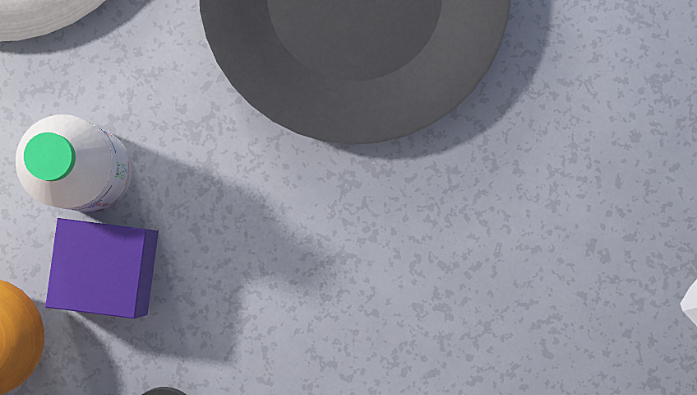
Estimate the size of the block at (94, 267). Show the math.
Physical size ≈ 7.3 cm
Edges: (51, 262), (152, 275)
Size in pixels = √((152 - 51)² + (275 - 262)²) = 102 px
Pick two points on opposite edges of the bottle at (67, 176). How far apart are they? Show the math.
Physical size ≈ 5.8 cm
Edges: (53, 205), (93, 125)
Size in pixels = √((93 - 53)² + (205 - 125)²) = 89 px
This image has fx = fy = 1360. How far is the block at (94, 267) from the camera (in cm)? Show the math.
Depth = focal length × physical size / size in pixels = 1360 × 7.3 / 102 = 97.3 cm
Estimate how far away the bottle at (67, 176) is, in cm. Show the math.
Depth = focal length × physical size / size in pixels = 1360 × 5.8 / 89 = 88.6 cm
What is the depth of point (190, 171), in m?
0.992
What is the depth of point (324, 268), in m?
0.989
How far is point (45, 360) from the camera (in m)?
0.986
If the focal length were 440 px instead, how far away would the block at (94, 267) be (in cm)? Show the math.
Depth = focal length × physical size / size in pixels = 440 × 7.3 / 102 = 31.5 cm
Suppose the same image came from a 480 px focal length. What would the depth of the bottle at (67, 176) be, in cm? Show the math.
Depth = focal length × physical size / size in pixels = 480 × 5.8 / 89 = 31.3 cm
